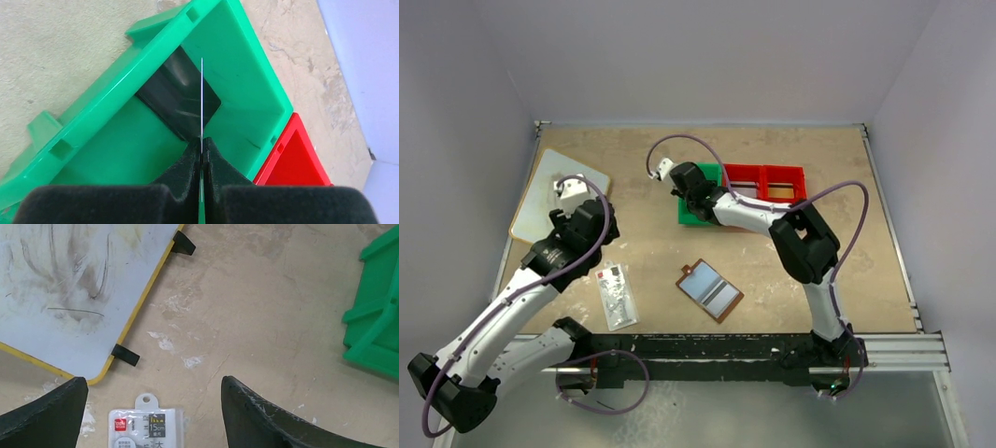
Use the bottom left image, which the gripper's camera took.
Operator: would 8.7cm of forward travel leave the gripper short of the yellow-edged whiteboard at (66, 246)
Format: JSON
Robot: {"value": true}
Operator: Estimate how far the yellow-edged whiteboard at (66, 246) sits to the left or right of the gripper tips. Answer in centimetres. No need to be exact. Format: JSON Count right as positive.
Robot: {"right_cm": -9}
